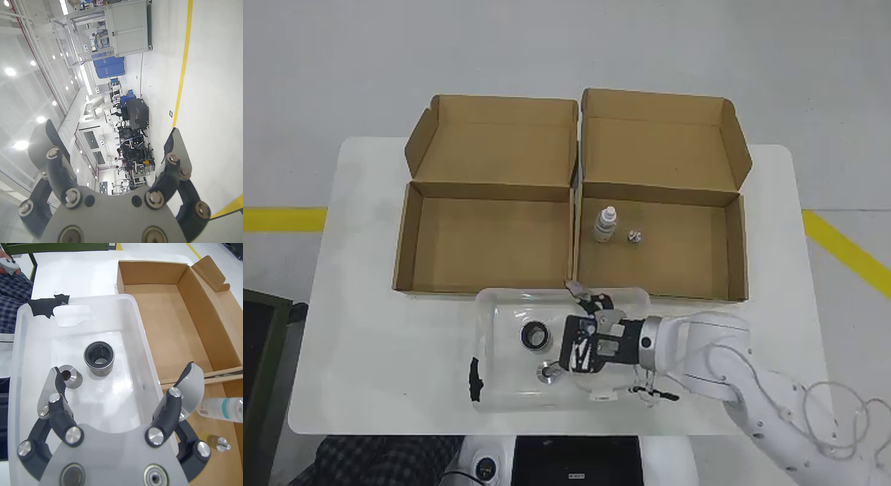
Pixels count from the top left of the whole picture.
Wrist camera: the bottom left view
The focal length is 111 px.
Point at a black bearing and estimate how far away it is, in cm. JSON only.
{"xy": [100, 357], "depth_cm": 23.1}
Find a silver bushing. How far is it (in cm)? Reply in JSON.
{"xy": [70, 379], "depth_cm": 18.5}
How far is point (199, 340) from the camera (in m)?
0.292
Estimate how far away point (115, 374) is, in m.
0.248
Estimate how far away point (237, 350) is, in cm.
21.6
